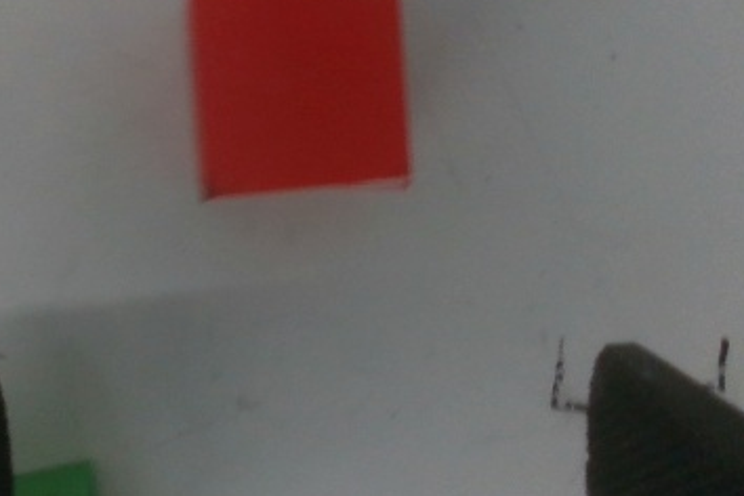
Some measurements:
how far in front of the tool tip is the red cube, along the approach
About 11.2cm along the axis.
